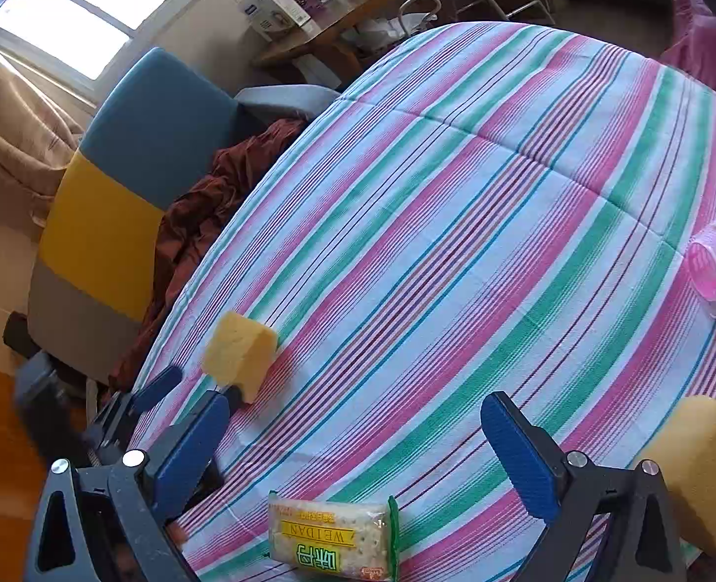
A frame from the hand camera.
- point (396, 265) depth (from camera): 21.4 centimeters
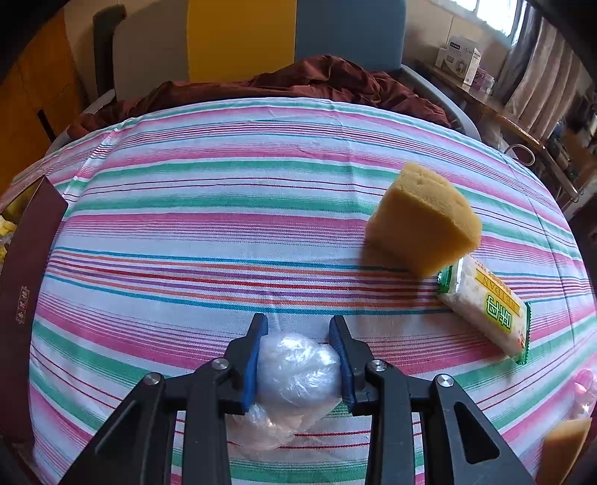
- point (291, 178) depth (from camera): 18.1 centimeters
